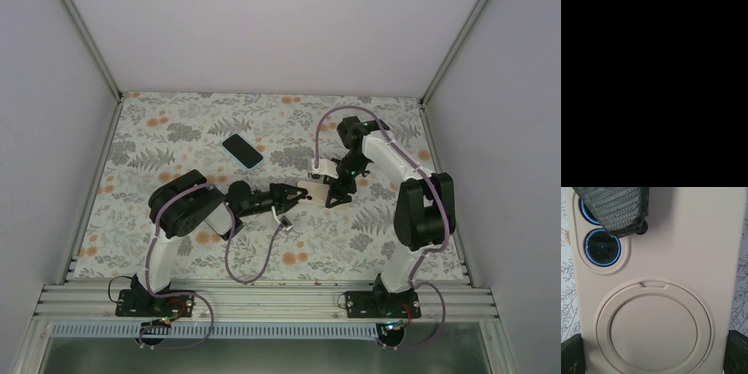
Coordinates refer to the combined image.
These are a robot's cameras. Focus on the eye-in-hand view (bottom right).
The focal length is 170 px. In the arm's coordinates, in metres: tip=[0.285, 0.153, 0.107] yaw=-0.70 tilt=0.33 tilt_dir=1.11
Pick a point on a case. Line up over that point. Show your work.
Case: pixel (662, 257)
Spot straight below the gripper: (655, 341)
Error right in the image: about 0.005 m
Error up in the image: about 0.047 m
Image right, in the arm's axes = (cos(yaw), sin(yaw)) = (cos(-0.70), sin(-0.70)) = (0.765, -0.644)
Image up, in the arm's axes = (-sin(yaw), cos(yaw)) = (0.644, 0.765)
Move = error right * image right + error up * image up = 0.005 * (0.765, -0.644) + 0.047 * (0.644, 0.765) = (0.034, 0.033) m
Target = tip + move = (0.285, 0.153) + (0.034, 0.033) = (0.319, 0.186) m
Length of the move = sqrt(0.034^2 + 0.033^2) = 0.047 m
Already lined up (within 0.02 m)? 0.047 >= 0.02, so no
